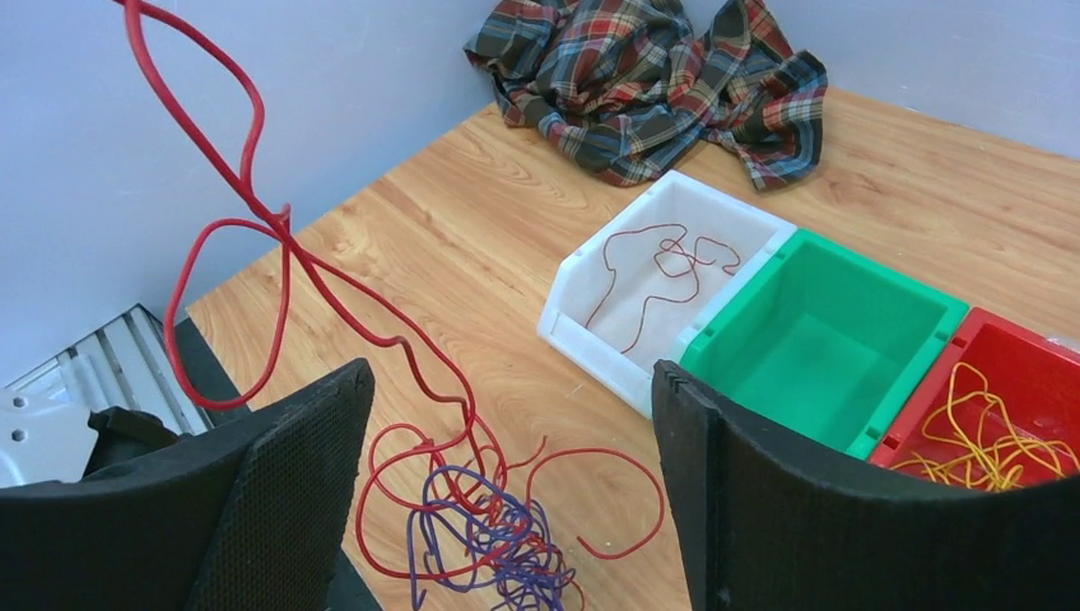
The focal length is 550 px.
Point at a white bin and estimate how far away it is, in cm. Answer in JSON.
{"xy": [721, 219], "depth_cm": 45.9}
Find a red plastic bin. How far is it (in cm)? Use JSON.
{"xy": [1029, 368], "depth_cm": 34.1}
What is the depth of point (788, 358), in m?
0.44
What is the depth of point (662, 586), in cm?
35.4
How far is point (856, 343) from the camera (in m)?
0.43
